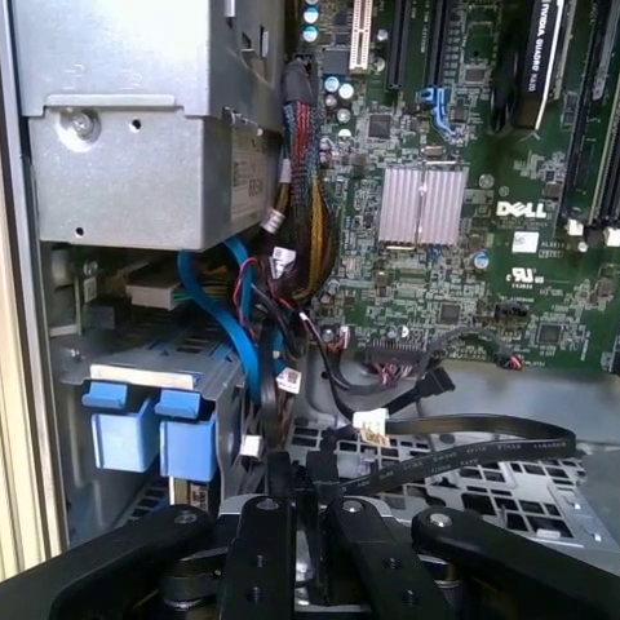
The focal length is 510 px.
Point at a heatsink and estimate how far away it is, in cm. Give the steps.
Position in the image: (421, 203)
Opposite edges: (416, 246), (427, 163)
Size in pixels = √((427 − 416)² + (246 − 163)²) = 84 px
Real size ≈ 4.7 cm
Distance = focal length × real size ÷ size in pixels = 510 × 4.7 ÷ 84 = 28.5 cm
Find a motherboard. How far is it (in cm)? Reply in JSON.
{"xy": [470, 196], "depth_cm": 28.6}
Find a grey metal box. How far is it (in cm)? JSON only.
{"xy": [151, 102], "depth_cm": 16.2}
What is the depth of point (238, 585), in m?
0.080
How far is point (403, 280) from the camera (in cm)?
30.6
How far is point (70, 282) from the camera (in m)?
0.213
